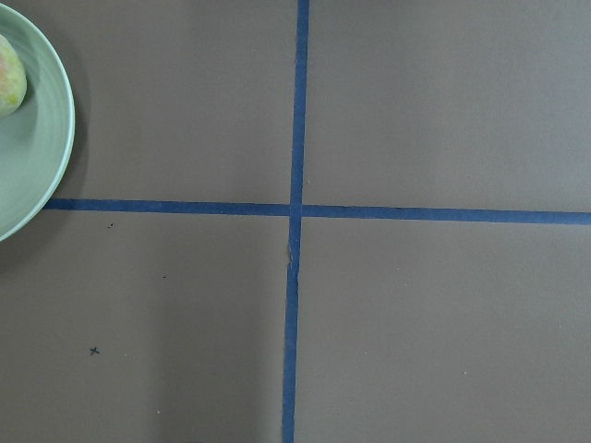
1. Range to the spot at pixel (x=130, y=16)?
38.6 centimetres.
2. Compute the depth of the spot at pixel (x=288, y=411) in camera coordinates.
35.5 centimetres.
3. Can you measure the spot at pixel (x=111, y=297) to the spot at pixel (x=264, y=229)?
14.4 centimetres.
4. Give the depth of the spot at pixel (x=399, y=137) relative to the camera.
37.0 centimetres.
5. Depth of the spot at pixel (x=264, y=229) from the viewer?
36.7 centimetres.
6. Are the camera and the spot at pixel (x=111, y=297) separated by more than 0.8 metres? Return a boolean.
False
